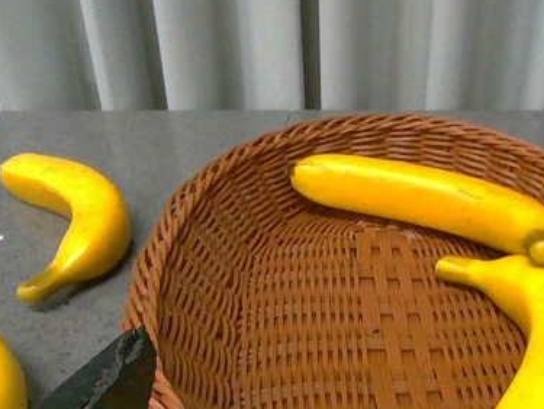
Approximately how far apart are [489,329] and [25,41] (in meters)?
0.561

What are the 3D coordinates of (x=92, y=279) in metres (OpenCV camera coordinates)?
(-0.115, 0.048, 0.381)

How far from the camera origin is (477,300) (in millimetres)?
324

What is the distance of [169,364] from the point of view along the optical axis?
0.808 feet

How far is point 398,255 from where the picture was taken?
0.365 m

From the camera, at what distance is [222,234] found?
0.355 m

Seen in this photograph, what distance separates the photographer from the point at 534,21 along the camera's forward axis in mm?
582

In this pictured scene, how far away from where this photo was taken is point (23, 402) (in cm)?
26.5

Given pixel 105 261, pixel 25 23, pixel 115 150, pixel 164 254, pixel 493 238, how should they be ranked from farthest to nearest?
pixel 25 23 → pixel 115 150 → pixel 105 261 → pixel 493 238 → pixel 164 254

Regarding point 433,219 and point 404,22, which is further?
point 404,22

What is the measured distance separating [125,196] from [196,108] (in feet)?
0.668

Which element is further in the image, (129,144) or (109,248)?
(129,144)

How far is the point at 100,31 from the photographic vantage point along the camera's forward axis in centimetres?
61.5

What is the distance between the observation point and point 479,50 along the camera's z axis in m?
0.616

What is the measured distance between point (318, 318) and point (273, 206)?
0.104 m

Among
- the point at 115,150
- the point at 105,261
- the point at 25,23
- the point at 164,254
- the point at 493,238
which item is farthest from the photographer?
the point at 25,23

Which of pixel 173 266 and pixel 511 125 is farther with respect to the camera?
pixel 511 125

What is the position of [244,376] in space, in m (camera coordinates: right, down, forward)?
(-0.013, 0.084, 0.284)

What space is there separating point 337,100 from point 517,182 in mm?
298

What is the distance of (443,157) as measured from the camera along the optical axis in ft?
1.360

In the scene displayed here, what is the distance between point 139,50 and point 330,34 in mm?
211

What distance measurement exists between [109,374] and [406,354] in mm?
232

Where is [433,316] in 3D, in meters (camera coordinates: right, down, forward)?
(0.090, 0.063, 0.315)
